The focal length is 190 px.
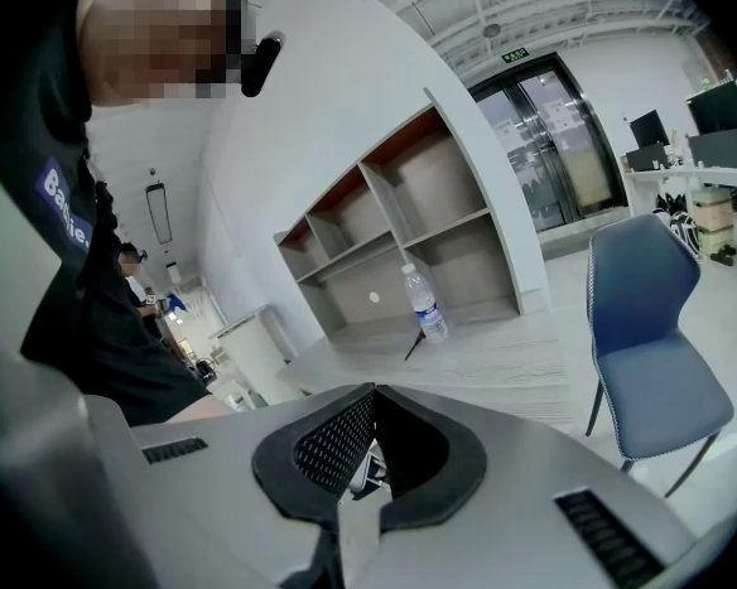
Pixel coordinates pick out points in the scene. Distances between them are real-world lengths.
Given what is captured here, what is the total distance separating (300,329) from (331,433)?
145.9cm

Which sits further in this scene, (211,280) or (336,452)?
(211,280)

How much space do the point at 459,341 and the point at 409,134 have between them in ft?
1.82

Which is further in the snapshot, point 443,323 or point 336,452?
point 443,323

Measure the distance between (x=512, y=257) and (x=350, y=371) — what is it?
588mm

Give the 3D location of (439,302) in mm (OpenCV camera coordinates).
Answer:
(246, 27, 634)

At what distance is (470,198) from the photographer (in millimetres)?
454

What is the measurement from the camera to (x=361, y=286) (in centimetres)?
86.1

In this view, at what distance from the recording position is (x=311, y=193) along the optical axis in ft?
2.55

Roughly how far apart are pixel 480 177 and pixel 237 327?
1.38 metres

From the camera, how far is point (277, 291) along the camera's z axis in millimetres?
1384

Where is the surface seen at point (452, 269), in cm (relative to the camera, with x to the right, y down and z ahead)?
(27.0, -8.1, 57.9)

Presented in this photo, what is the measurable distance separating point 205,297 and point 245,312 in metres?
2.98

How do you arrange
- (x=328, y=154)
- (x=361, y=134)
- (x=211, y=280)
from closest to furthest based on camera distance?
(x=361, y=134)
(x=328, y=154)
(x=211, y=280)

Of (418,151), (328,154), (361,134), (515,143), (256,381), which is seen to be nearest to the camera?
(418,151)

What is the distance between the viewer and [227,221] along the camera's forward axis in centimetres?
145.5

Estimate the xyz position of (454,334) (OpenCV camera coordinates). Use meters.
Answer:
(0.233, 0.111, 0.483)

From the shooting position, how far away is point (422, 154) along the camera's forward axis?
1.540 feet

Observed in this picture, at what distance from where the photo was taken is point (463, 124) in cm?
36.5

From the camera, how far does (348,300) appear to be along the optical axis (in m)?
0.95

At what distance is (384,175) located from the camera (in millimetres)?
537

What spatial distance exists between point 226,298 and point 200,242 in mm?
1053

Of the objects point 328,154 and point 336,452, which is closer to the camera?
point 336,452
